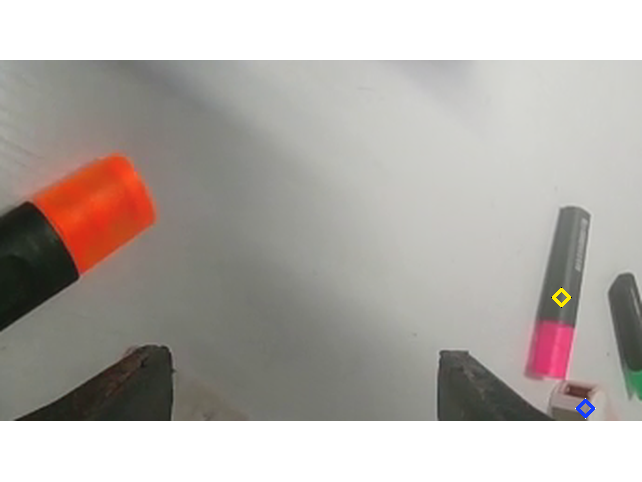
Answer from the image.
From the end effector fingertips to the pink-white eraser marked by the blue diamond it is 13.8 inches.
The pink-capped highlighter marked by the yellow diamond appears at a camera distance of 17.3 inches.
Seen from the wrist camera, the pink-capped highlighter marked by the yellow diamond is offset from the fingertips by 5.7 inches right.
